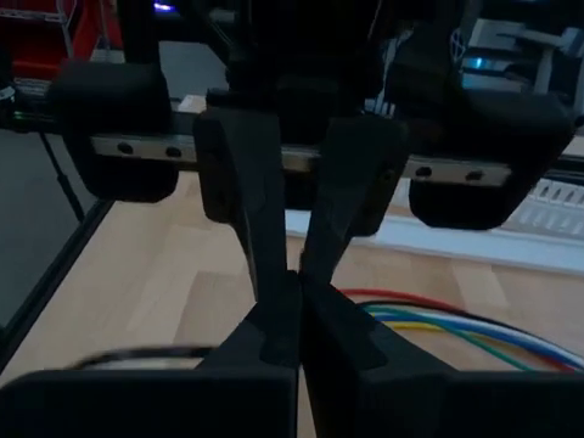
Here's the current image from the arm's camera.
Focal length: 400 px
closest to cam between the surface at [71, 27] and the surface at [151, 35]?
Answer:
the surface at [151, 35]
The surface at [335, 284] or the surface at [556, 153], farther from camera?
Answer:
the surface at [335, 284]
depth from camera for the surface at [177, 336]
Measure in millimeters.
Answer:
321 millimeters
So how far is the surface at [44, 172] from the surface at [556, 153] in millimeters?
Answer:
2029 millimeters
Depth to the surface at [144, 310], please. Measure in millimeters.
Answer:
337 millimeters
Along the viewing direction, how far away is the surface at [44, 172] in millimeters?
Answer:
1744 millimeters
Next, the distance between the surface at [335, 284] and the surface at [144, 310]. Measure in millimeters.
Answer:
179 millimeters
